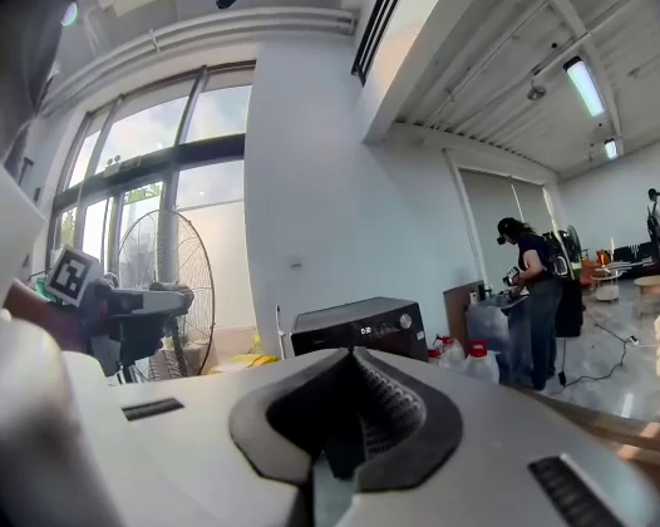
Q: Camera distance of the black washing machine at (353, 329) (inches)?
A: ~30.3 in
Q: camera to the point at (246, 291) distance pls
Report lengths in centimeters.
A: ~172.1 cm
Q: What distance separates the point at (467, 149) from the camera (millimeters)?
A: ~1924 mm
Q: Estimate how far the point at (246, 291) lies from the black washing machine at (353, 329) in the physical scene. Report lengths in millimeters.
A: ~1289 mm
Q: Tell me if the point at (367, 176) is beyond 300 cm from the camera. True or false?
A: false
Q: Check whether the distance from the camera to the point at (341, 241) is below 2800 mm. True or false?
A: true
